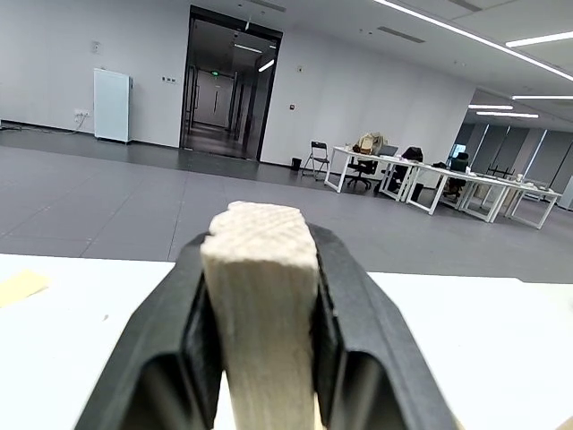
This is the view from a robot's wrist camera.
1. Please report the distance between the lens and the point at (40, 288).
About 32.1cm from the camera.
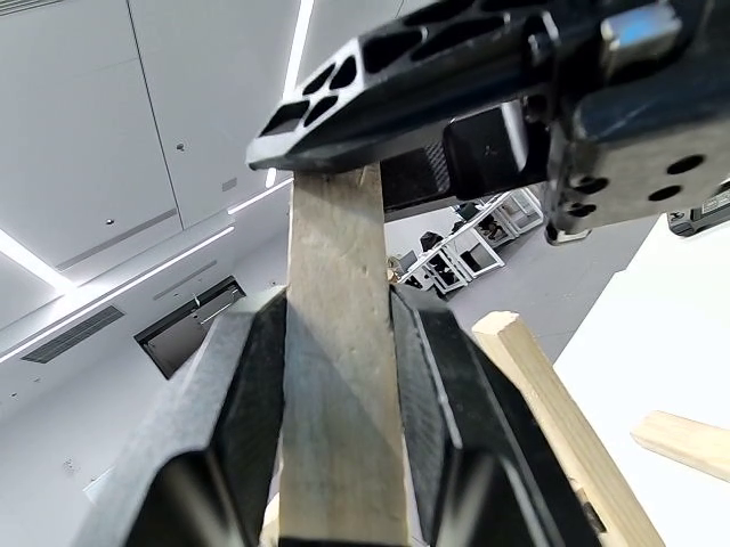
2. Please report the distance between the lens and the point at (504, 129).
About 12.6cm from the camera.
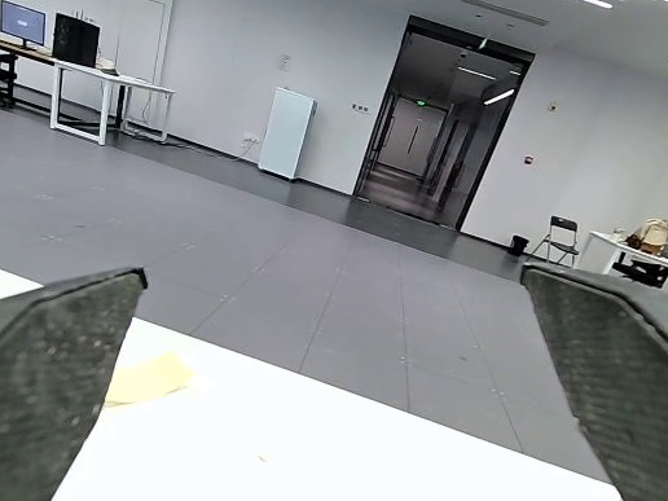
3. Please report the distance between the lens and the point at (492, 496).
About 36.2cm from the camera.
